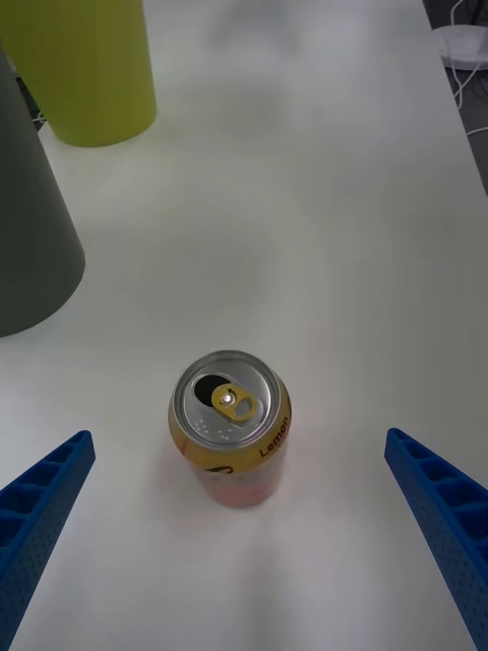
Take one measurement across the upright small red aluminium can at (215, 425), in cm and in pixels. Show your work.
Real size: about 6.2 cm
Edge pixels: (168, 418), (287, 438)
Size in the image = sqrt((287 - 168)^2 + (438 - 418)^2) = 121 px
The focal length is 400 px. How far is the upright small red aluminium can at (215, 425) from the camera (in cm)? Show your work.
Depth = focal length * real size / size in the image = 400 * 6.2 / 121 = 20.5 cm
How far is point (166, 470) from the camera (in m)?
0.31
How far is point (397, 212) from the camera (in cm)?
45.9
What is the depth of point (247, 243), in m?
0.44
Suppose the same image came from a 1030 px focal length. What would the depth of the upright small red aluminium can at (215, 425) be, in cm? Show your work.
Depth = focal length * real size / size in the image = 1030 * 6.2 / 121 = 52.8 cm
